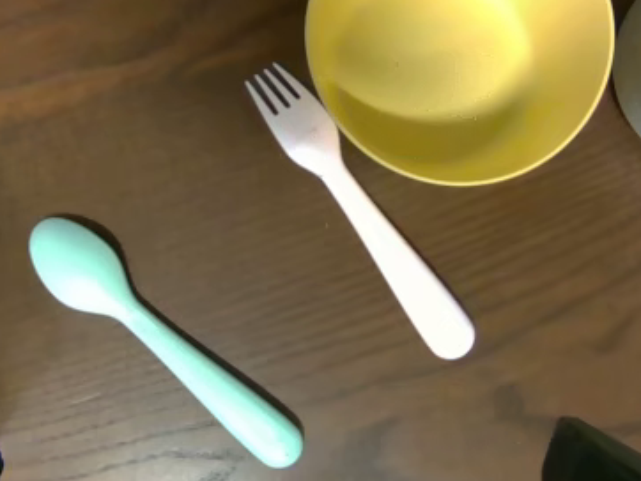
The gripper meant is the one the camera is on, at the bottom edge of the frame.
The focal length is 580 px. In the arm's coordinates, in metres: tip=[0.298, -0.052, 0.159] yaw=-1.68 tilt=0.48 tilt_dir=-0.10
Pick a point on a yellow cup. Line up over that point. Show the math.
Yellow cup: at (463, 18)
Spot straight below the gripper: (266, 344)
Error right in the picture ≈ 0.090 m
Error up in the picture ≈ 0.151 m
Picture right, in the arm's axes = (cos(yaw), sin(yaw)) = (cos(-1.68), sin(-1.68)) = (-0.109, -0.994)
Picture up, in the arm's axes = (-sin(yaw), cos(yaw)) = (0.994, -0.109)
Move = error right * picture right + error up * picture up = 0.090 * (-0.109, -0.994) + 0.151 * (0.994, -0.109) = (0.140, -0.106) m
Target = tip + move = (0.298, -0.052) + (0.140, -0.106) = (0.438, -0.158) m
Length of the move = sqrt(0.140^2 + (-0.106)^2) = 0.176 m
Already lined up (within 0.02 m)? 0.176 >= 0.02, so no
